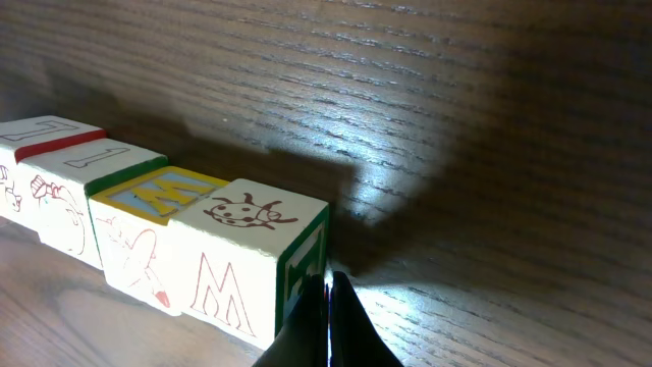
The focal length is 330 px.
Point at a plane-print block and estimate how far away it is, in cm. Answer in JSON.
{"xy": [134, 208], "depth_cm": 8.8}
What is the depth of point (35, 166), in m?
0.097
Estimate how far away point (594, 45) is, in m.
0.060
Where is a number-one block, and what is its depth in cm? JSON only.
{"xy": [68, 173], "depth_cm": 9.5}
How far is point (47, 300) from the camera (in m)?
0.196
